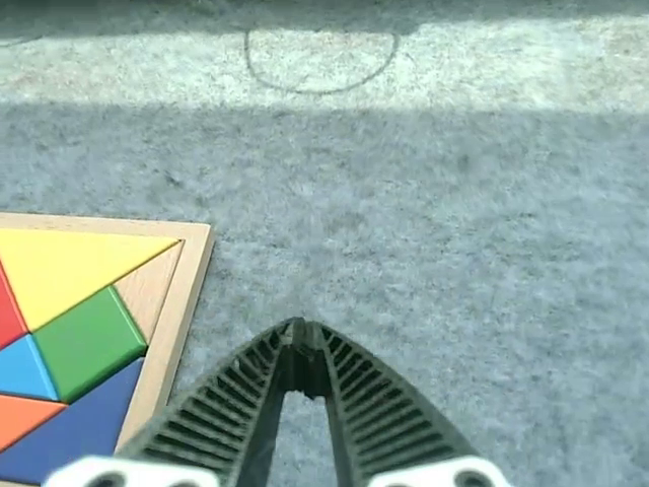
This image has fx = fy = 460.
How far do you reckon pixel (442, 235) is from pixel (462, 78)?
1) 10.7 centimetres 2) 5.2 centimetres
1
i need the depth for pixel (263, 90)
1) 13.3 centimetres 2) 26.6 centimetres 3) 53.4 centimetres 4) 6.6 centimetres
2
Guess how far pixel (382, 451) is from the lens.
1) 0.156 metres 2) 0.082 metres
2
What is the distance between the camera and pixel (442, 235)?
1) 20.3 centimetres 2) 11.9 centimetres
1
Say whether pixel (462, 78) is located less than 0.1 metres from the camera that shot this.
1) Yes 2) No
2
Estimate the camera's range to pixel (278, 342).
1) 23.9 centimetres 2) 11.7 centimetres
2
